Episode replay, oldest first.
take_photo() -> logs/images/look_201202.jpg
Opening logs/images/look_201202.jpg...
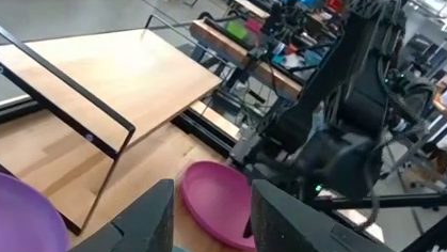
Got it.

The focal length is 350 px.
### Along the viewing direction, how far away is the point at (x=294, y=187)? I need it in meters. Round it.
0.48 meters

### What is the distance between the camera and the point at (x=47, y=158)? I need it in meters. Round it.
0.48 meters

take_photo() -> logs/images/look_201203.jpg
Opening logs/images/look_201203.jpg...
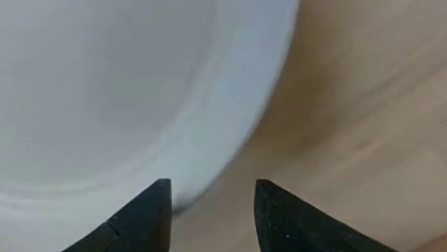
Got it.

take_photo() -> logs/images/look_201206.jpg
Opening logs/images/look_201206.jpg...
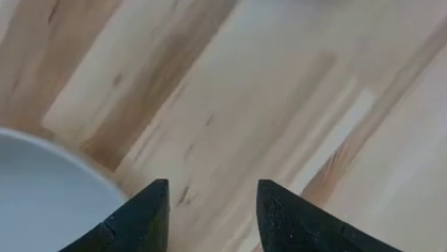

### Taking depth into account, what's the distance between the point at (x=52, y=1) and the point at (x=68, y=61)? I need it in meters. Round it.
0.03 meters

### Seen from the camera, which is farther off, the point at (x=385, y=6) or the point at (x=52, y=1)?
The point at (x=385, y=6)

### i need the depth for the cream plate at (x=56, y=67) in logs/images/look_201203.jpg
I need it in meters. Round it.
0.13 meters

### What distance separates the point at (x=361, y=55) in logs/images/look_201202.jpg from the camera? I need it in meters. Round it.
0.55 meters

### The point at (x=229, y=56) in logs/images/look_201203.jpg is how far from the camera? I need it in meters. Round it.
0.12 meters

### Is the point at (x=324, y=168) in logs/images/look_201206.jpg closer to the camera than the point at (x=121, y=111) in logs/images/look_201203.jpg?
Nope

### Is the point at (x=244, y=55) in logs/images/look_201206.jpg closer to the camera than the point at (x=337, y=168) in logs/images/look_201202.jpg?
Yep

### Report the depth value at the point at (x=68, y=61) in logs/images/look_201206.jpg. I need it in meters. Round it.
0.16 meters

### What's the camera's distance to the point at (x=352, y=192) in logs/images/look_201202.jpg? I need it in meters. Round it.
0.45 meters

